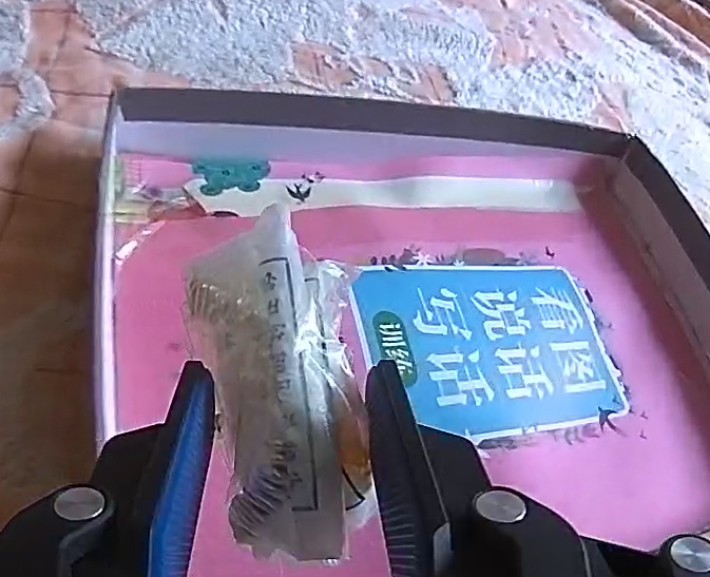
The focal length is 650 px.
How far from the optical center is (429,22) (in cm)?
45.4

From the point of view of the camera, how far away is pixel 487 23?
48.9 cm

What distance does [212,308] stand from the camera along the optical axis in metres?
0.131

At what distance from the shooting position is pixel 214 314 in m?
0.131

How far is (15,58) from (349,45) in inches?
8.26

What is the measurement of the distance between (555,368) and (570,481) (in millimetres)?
53

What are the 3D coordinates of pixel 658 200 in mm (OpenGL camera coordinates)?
(180, 48, -352)

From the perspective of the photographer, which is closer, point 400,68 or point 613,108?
point 400,68

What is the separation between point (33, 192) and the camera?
0.252 m

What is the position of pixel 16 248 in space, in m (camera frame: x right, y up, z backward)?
(-0.135, 0.014, -0.235)

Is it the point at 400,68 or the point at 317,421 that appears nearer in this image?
the point at 317,421

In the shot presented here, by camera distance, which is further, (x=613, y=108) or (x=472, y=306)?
(x=613, y=108)

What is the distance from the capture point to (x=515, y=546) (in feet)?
0.228

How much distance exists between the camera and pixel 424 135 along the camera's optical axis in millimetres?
326

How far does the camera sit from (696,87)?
1.815 feet

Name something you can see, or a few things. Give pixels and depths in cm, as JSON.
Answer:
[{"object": "shallow open box", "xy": [674, 382], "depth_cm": 29.7}]

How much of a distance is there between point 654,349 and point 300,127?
0.210 metres

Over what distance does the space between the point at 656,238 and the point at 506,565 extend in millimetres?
329
